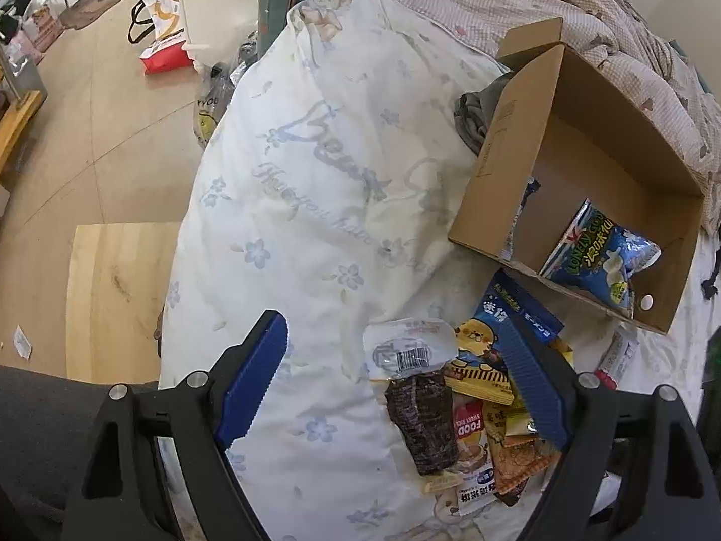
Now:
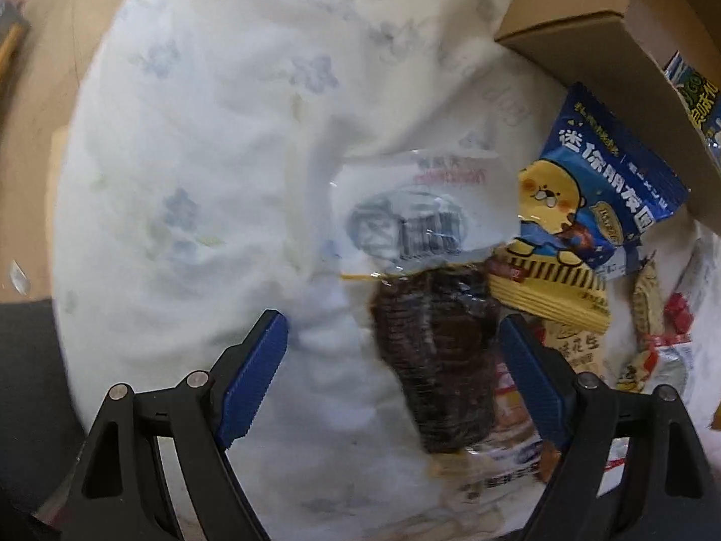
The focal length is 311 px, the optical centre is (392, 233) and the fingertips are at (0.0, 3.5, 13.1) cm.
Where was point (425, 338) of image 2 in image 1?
[414, 407]
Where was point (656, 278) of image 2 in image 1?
[570, 366]
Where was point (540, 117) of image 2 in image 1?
[475, 284]
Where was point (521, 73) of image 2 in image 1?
[463, 260]
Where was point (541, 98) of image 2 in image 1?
[476, 273]
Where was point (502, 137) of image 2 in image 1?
[451, 301]
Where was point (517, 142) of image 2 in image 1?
[460, 303]
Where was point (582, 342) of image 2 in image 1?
[492, 415]
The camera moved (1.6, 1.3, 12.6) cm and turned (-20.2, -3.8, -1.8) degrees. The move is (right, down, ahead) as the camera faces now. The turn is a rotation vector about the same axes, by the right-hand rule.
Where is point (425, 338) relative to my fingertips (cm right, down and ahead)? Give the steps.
In image 1: (414, 407)
Lens distortion: too large to triangulate
Estimated depth ≈ 11.1 cm
Right of the camera ≈ 1.2 cm
Down from the camera ≈ 3.9 cm
From the fingertips = (right, down, depth) − fingertips = (1.2, 3.9, 11.1) − (0.0, 3.5, 13.1) = (1.2, 0.4, -2.0) cm
Would the fingertips close on that exact spot? yes
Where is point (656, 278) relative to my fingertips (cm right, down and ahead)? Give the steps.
In image 1: (570, 366)
Lens distortion: too large to triangulate
Estimated depth ≈ 15.6 cm
Right of the camera ≈ 18.4 cm
Down from the camera ≈ 3.2 cm
From the fingertips = (right, down, depth) − fingertips = (18.4, 3.2, 15.6) − (0.0, 3.5, 13.1) = (18.4, -0.3, 2.5) cm
Would the fingertips close on that exact spot? no
